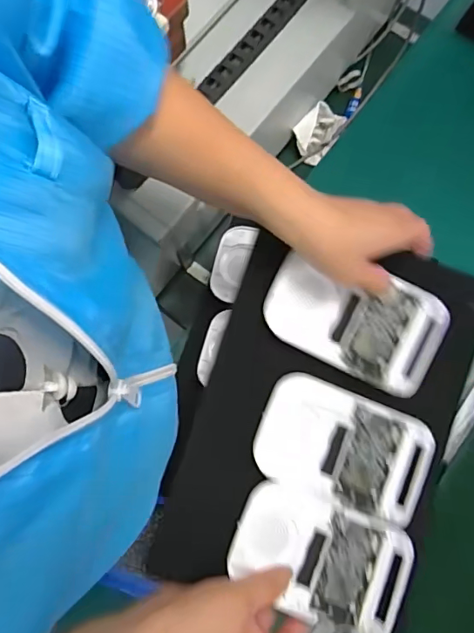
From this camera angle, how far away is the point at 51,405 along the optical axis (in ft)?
0.719

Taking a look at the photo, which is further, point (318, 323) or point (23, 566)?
point (318, 323)

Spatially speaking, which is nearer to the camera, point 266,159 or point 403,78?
point 266,159

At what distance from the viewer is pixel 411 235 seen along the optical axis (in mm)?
437

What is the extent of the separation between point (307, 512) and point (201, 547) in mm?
160

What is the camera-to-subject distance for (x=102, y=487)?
0.250 meters

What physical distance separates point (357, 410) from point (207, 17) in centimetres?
47.2

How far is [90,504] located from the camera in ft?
0.794

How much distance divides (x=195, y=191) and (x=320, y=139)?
0.385m

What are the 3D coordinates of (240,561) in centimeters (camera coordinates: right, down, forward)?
(0.3, 21.3, 42.6)

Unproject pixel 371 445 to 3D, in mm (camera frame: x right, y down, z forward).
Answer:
(131, 125, 476)

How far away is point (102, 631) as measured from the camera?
1.243 ft

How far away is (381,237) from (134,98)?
0.737 ft

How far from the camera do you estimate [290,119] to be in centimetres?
68.7

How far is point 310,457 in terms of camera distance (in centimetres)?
46.4

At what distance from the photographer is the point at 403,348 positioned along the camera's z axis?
47.8 cm

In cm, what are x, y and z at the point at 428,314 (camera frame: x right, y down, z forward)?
(18.7, -0.2, 47.6)

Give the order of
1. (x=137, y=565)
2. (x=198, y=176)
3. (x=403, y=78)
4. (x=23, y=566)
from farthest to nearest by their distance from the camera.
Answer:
(x=403, y=78) → (x=137, y=565) → (x=198, y=176) → (x=23, y=566)

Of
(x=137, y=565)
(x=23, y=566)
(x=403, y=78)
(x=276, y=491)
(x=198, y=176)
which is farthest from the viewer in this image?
(x=403, y=78)

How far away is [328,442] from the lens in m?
0.473

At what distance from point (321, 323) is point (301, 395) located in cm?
7.2

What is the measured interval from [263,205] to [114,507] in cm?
23.8

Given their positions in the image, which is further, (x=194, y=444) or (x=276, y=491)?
(x=194, y=444)
